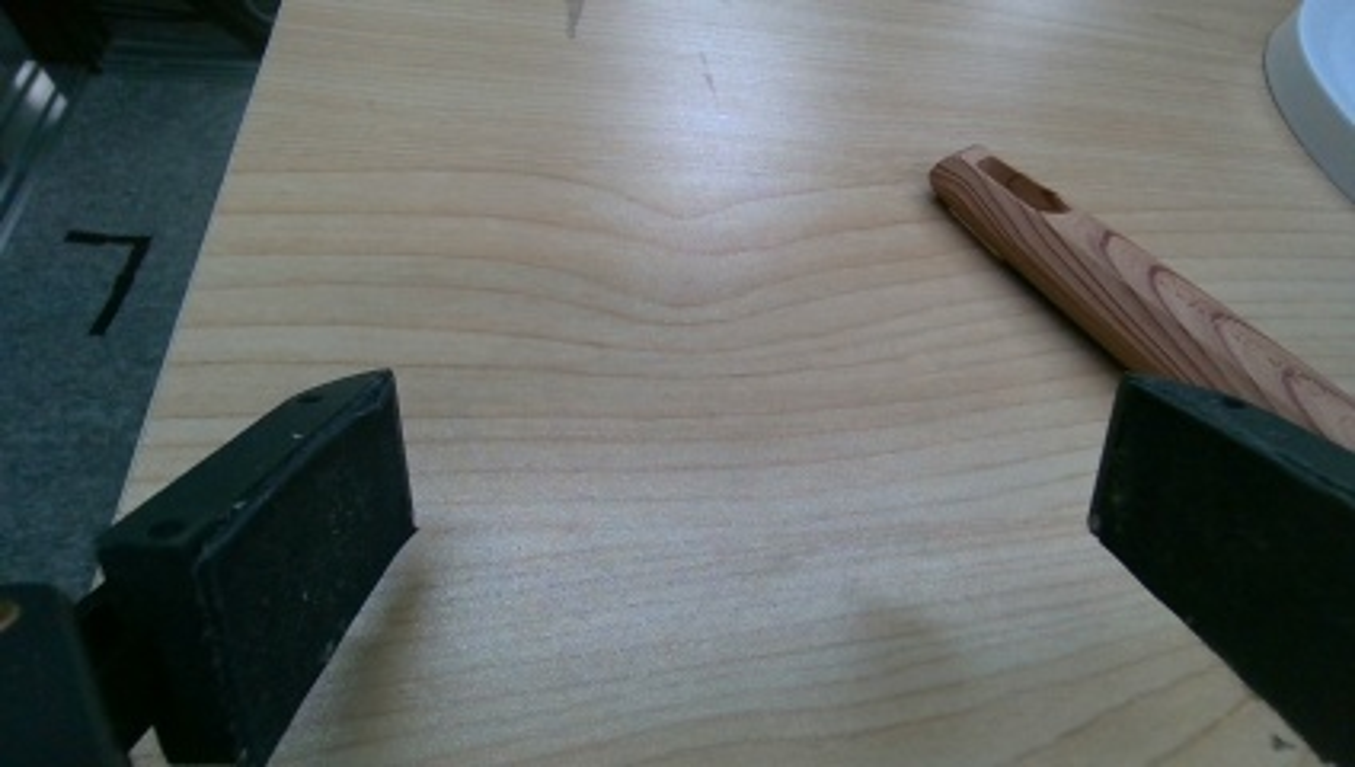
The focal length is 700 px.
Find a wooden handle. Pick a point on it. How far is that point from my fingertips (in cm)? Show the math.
Where the fingertips would meet: at (739, 396), depth ~ 11.2 cm
Wooden handle: at (1164, 327), depth ~ 13.6 cm
Ahead = object depth - fingertip depth = 13.6 - 11.2 = 2.4 cm
Right of the fingertips ~ 8.6 cm
Down from the fingertips ~ -1.3 cm
Straight-line distance = sqrt(ahead**2 + right**2 + down**2) = sqrt(2.4**2 + 8.6**2 + (-1.3)**2) = 9.0 cm
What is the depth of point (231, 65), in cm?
101.7
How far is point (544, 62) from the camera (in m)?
0.173
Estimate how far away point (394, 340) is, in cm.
12.4
